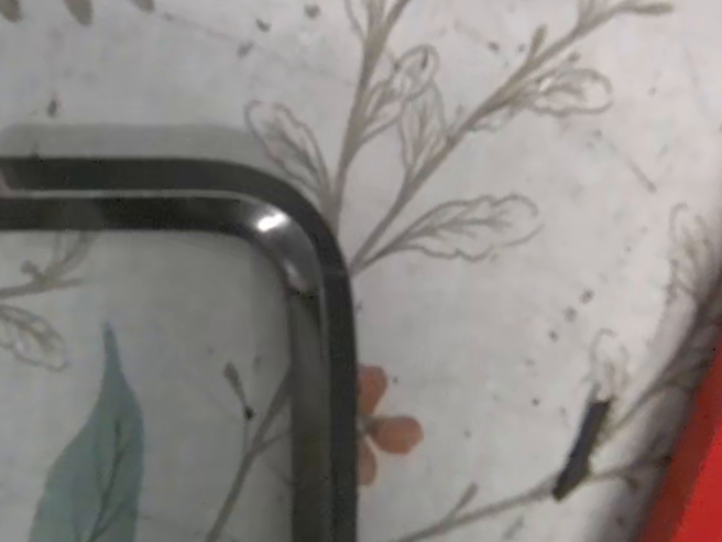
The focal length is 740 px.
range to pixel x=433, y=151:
4 in
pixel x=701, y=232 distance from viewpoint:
4 in
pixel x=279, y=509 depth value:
4 in
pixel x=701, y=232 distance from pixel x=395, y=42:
2 in
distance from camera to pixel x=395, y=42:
4 in
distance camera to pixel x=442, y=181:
4 in
